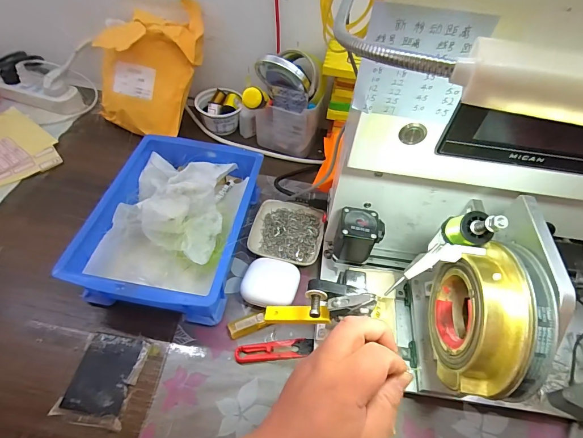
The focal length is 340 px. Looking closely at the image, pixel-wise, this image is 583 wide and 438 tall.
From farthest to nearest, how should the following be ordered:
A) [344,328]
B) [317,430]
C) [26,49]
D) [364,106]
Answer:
[26,49] → [364,106] → [344,328] → [317,430]

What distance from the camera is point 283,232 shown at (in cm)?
47.4

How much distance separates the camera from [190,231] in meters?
0.43

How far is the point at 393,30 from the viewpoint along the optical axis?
0.701ft

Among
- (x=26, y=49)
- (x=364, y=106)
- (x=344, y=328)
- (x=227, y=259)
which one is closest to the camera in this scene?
(x=344, y=328)

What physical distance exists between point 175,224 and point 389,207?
0.848 ft

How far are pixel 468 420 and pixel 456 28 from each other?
14.83 inches

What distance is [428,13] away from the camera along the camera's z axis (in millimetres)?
205

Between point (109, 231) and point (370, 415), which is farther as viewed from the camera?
point (109, 231)

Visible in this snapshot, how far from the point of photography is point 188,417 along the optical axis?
0.35 m

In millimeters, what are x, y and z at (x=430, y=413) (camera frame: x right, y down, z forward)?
(151, 211, 368)

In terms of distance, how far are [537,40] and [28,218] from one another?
2.011 feet

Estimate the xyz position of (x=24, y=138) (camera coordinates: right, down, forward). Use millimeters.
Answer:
(-448, -136, 568)

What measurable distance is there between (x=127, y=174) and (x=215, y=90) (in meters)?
0.24

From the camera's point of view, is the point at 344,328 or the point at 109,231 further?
the point at 109,231

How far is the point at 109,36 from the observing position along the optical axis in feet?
1.64

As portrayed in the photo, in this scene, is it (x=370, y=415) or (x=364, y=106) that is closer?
(x=370, y=415)

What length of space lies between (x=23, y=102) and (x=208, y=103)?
35.8 cm

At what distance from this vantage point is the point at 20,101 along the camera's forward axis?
2.065 feet

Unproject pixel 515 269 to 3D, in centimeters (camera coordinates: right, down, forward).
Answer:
(15.9, 3.6, 23.9)

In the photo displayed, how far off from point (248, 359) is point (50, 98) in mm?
587

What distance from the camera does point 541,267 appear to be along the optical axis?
239 millimetres

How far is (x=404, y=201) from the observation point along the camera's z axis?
386 mm
